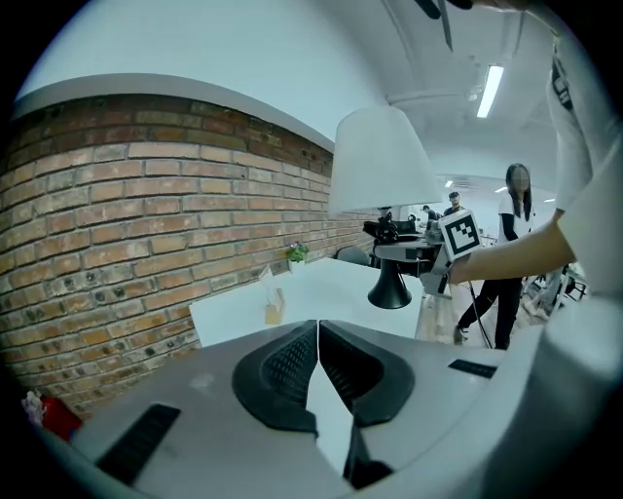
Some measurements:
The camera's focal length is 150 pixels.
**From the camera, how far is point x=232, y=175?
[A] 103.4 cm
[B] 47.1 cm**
B

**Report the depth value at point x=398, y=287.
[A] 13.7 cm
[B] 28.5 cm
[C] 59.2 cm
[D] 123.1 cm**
B

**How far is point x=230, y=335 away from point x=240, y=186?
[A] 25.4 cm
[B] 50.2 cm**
B

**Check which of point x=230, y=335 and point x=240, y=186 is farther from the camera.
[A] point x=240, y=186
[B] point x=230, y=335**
A

